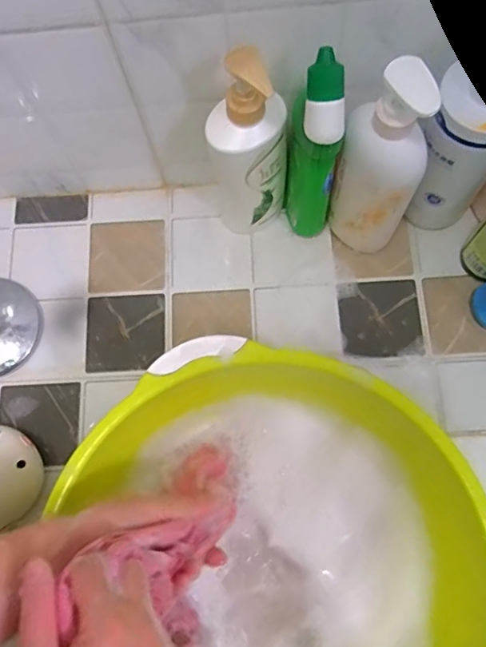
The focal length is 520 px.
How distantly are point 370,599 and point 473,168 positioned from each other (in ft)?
1.416

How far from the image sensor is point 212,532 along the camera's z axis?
45.1 centimetres

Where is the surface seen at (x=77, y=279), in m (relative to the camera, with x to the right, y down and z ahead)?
(-0.205, -0.055, 0.644)

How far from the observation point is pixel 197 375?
45.2 cm

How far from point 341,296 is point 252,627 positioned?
1.188ft

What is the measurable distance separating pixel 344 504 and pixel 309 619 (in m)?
0.111

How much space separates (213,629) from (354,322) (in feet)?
1.153

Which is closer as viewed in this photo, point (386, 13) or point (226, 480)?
point (386, 13)

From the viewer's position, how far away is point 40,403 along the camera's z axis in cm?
60.4

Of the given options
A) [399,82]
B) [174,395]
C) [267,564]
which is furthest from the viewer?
[267,564]

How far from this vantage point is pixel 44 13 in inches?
16.60

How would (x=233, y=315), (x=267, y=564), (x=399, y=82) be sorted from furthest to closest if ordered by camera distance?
(x=233, y=315), (x=267, y=564), (x=399, y=82)

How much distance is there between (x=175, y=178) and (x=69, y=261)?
0.168 metres

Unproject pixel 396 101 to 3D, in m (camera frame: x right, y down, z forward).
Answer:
(0.126, -0.183, 0.429)

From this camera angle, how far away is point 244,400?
56.8cm

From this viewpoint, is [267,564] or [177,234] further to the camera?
[177,234]

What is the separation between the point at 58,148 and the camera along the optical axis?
59.5 centimetres

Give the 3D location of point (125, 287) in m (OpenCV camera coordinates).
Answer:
(-0.145, -0.044, 0.638)

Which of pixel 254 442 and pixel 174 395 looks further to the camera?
pixel 254 442

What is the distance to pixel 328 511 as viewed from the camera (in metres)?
0.512

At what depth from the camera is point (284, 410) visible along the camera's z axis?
0.555m

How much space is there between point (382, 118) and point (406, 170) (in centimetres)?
5.6

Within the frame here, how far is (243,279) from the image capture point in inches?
24.70
